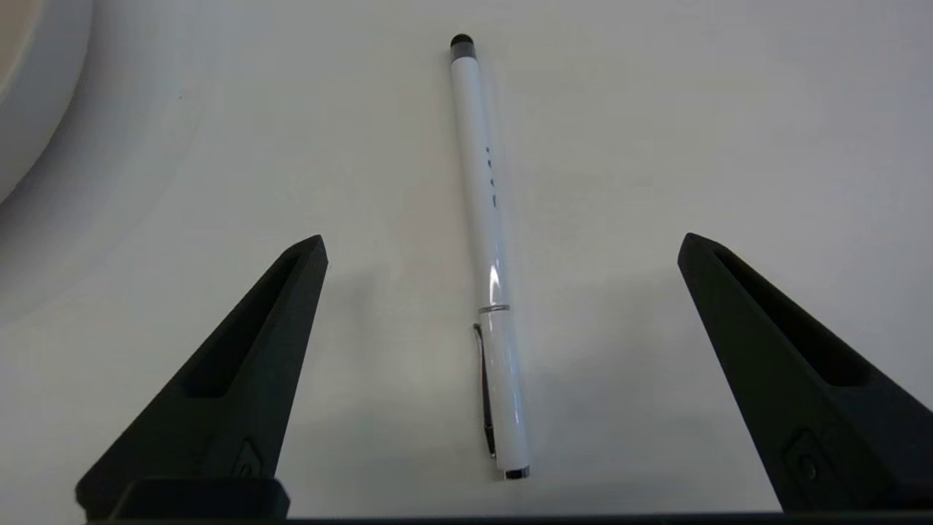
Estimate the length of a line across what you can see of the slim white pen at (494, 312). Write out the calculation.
Real size ~ 14.4 cm
Opposite edges: (462, 34), (514, 478)
Size in pixels = sqrt((514 - 462)**2 + (478 - 34)**2) = 447 px
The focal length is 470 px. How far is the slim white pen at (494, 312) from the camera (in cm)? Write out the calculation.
Distance = focal length * real size / size in pixels = 470 * 14.4 / 447 = 15.1 cm
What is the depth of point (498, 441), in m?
0.14
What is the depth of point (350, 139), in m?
0.16
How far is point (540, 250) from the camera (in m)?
0.15
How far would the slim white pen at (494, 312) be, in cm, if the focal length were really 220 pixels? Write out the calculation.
Distance = focal length * real size / size in pixels = 220 * 14.4 / 447 = 7.1 cm
